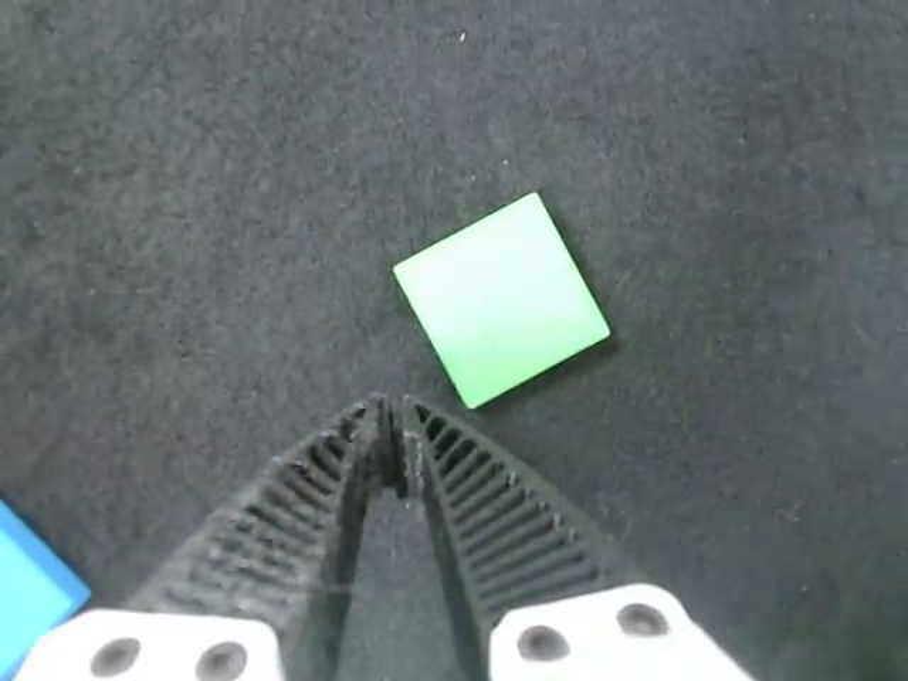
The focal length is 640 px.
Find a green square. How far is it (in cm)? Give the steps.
Position in the image: (505, 308)
Opposite edges: (463, 229), (540, 372)
Apparent size = √((540 − 463)² + (372 − 229)²) = 162 px
Physical size ≈ 3.5 cm
Distance = focal length × physical size / apparent size = 640 × 3.5 / 162 = 13.8 cm
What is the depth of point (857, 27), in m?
0.151
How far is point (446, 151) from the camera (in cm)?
14.8
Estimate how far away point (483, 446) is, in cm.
10.9
